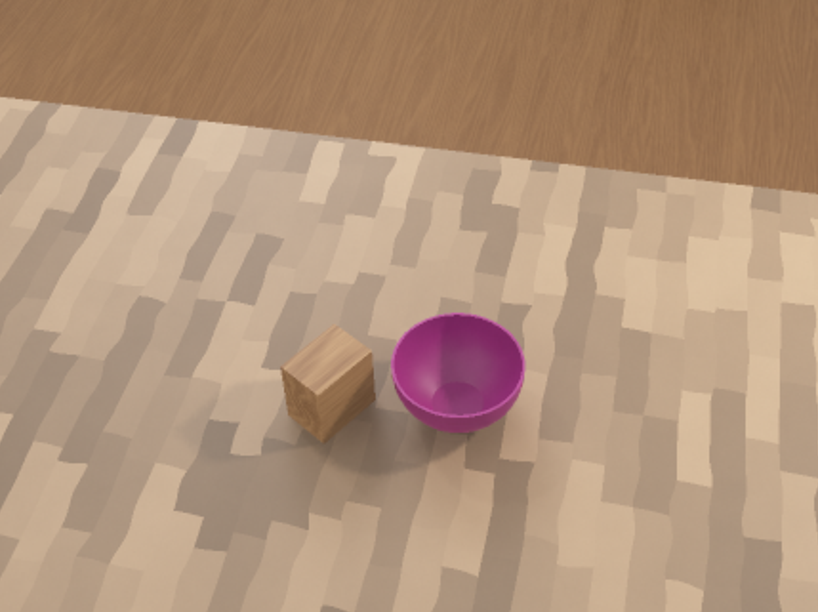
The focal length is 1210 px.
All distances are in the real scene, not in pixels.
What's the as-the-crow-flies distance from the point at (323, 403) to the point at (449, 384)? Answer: 10 cm
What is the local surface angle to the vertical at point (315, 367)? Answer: 90°
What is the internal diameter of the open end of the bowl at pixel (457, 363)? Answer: 9 cm
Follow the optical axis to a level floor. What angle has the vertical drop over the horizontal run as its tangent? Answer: 48°
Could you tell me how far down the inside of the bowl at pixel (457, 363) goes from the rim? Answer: 4 cm
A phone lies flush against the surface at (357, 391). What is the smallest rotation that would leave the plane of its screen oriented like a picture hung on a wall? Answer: 0°
